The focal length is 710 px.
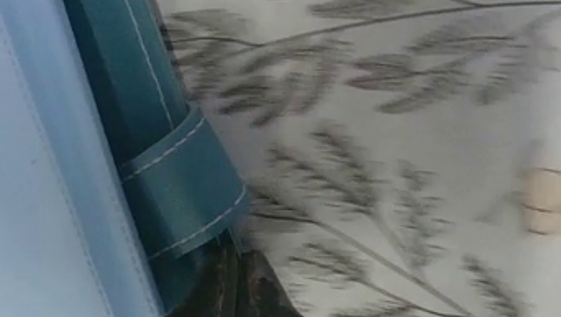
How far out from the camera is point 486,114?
138 millimetres

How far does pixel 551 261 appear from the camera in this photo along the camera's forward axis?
0.470 feet

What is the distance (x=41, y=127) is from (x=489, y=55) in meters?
0.088

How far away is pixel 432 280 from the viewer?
148 mm

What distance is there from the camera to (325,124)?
0.470 feet

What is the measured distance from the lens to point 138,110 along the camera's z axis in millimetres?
142

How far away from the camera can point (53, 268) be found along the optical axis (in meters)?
0.147

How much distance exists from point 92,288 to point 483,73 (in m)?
0.089

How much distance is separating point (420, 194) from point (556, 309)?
1.44 inches

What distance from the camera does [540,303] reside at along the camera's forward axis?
0.146m

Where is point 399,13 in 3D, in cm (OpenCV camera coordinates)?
(2.2, -2.7, 13.6)

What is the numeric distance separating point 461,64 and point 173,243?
0.216 ft

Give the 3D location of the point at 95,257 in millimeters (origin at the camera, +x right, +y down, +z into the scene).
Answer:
(-38, 20, 144)

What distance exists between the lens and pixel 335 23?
5.43 inches

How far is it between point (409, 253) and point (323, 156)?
27mm

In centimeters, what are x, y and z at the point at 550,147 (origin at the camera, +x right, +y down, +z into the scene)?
(5.1, -0.2, 13.8)

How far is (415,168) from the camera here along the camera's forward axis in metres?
0.143

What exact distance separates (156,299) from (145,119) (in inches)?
1.46
